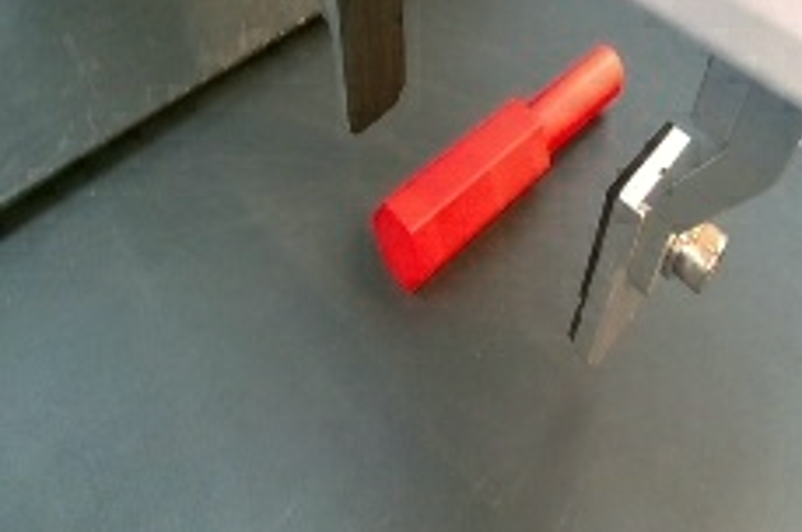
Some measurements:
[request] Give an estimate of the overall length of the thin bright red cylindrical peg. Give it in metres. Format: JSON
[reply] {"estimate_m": 0.100}
